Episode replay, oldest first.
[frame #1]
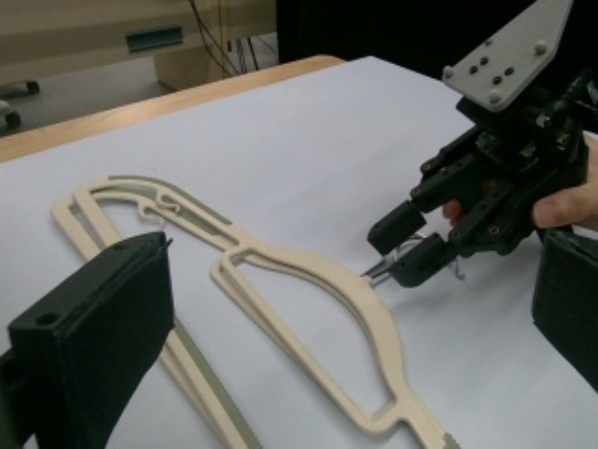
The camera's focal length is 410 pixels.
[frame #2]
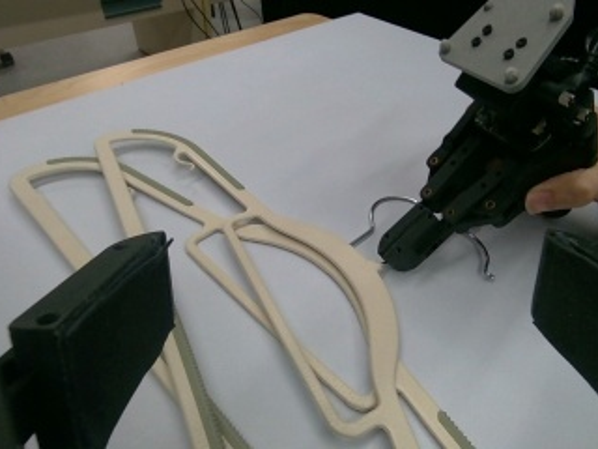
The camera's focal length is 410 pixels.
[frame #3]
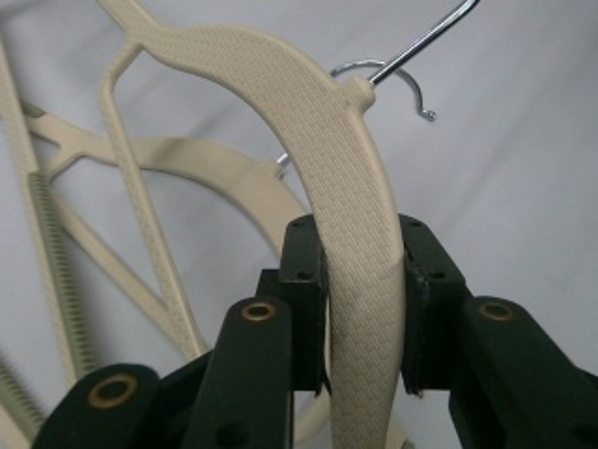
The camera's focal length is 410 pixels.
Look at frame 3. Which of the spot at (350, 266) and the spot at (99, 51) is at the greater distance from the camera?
spot at (99, 51)
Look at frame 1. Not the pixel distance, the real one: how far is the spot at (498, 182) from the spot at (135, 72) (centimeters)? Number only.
227.3
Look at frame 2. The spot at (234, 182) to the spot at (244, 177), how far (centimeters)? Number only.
1.1
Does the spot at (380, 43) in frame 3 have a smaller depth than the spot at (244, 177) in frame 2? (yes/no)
yes
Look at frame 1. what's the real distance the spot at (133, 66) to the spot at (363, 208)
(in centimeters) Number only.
224.7
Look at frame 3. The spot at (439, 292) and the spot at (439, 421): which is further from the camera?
spot at (439, 421)
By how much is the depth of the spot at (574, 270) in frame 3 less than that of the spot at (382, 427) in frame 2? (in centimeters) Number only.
4.0
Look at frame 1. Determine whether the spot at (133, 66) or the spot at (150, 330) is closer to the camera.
spot at (150, 330)
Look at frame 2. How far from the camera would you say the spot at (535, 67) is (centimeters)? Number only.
18.7
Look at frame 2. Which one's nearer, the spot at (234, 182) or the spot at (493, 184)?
spot at (493, 184)
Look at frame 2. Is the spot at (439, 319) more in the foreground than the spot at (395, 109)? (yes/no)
yes
